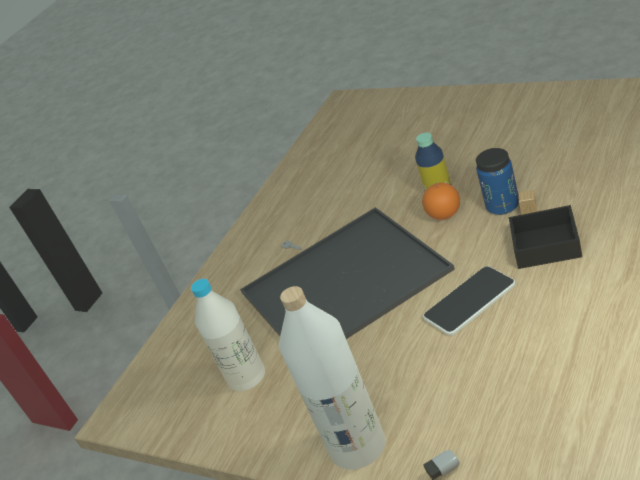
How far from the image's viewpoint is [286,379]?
1.49 metres

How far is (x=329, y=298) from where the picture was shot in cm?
161.1

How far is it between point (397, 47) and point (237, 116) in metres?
0.85

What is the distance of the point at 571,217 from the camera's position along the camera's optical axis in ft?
5.01

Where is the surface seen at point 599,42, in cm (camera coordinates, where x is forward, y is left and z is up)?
(380.7, -119.3, 84.3)

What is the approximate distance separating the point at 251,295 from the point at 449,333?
0.42 m

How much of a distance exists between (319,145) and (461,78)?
6.692 ft

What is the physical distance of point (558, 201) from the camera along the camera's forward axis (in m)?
1.63

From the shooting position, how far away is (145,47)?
17.620 ft

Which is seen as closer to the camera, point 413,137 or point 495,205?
point 495,205

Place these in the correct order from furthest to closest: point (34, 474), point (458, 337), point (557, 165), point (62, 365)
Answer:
point (62, 365) > point (34, 474) > point (557, 165) > point (458, 337)

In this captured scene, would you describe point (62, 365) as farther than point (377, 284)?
Yes

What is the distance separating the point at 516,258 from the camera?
1.51 metres

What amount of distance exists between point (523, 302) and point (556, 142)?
0.46 m

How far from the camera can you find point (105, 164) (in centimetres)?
432.7

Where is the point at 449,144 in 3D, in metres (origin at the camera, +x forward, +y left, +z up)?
(1.888, -0.274, 0.202)

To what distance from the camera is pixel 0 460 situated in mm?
2906
